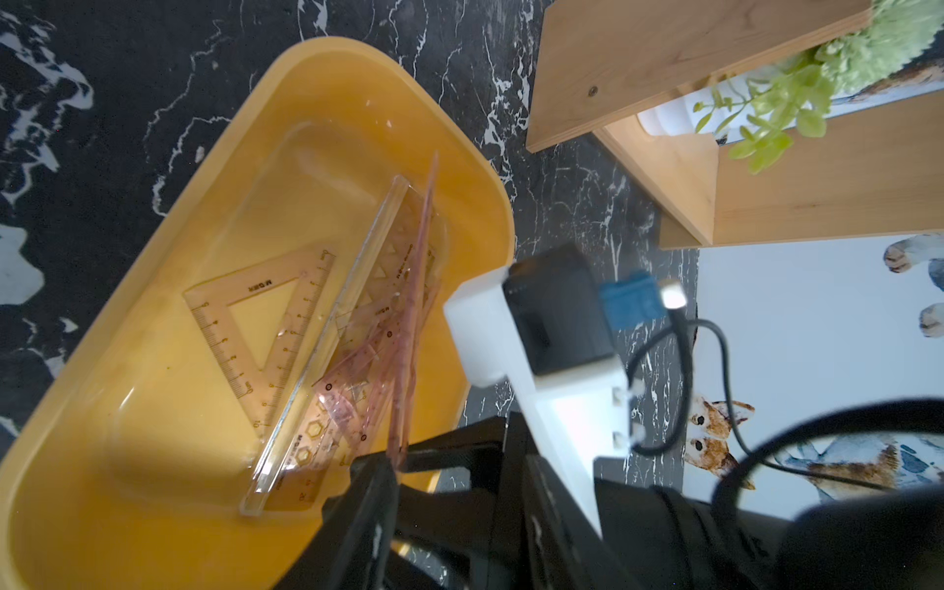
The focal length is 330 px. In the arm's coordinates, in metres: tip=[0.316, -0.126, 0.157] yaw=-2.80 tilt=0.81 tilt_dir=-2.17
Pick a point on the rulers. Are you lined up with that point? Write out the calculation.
Rulers: pixel (327, 347)
Where the gripper would land if it went straight down: (312, 372)
Offset right in the picture ~ 0.009 m
Offset up in the picture ~ 0.014 m
Picture right, in the arm's axes = (cos(yaw), sin(yaw)) = (cos(-2.80), sin(-2.80)) = (-0.942, -0.335)
Picture up, in the arm's axes = (-sin(yaw), cos(yaw)) = (0.335, -0.942)
Move = offset right * picture right + offset up * picture up = 0.009 * (-0.942, -0.335) + 0.014 * (0.335, -0.942) = (-0.004, -0.016) m
Goal = tip + move = (0.316, -0.126) + (-0.004, -0.016) = (0.312, -0.142) m
Distance to move = sqrt((-0.004)**2 + (-0.016)**2) = 0.016 m
Lined up (within 0.02 m)? 0.016 < 0.02, so yes
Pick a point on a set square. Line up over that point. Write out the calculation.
Set square: pixel (261, 326)
Where the gripper would land if it went straight down: (312, 372)
Offset right in the picture ~ -0.026 m
Offset up in the picture ~ 0.028 m
Picture right, in the arm's axes = (cos(yaw), sin(yaw)) = (cos(-2.80), sin(-2.80)) = (-0.942, -0.335)
Picture up, in the arm's axes = (-sin(yaw), cos(yaw)) = (0.335, -0.942)
Move = offset right * picture right + offset up * picture up = -0.026 * (-0.942, -0.335) + 0.028 * (0.335, -0.942) = (0.034, -0.018) m
Goal = tip + move = (0.316, -0.126) + (0.034, -0.018) = (0.350, -0.144) m
Distance to move = sqrt(0.034**2 + (-0.018)**2) = 0.038 m
Lined up before the move (within 0.02 m)? 0.038 >= 0.02, so no
